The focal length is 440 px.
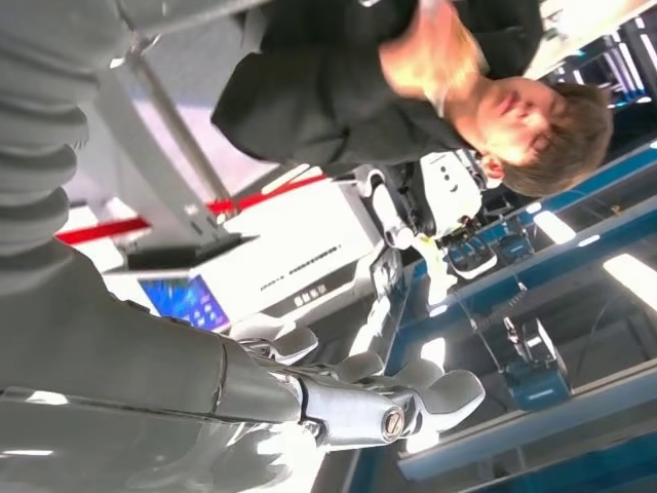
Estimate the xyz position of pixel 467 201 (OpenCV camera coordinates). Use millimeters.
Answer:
(655, -210, 2024)

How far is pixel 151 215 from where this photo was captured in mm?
1396

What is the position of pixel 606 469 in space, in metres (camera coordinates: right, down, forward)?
(1.324, 1.066, 1.968)

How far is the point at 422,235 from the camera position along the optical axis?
212.4 cm

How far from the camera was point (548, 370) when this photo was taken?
203.2 cm

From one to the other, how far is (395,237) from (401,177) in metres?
0.29

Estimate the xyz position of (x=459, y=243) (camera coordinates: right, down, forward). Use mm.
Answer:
(667, -14, 2194)

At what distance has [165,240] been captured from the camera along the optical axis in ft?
4.60

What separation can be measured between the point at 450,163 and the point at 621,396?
4.767ft

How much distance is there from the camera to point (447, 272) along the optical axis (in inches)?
87.82

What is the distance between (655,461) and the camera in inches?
75.17

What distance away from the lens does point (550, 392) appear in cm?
203.2

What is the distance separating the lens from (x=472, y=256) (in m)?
2.18

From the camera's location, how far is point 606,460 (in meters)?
1.96
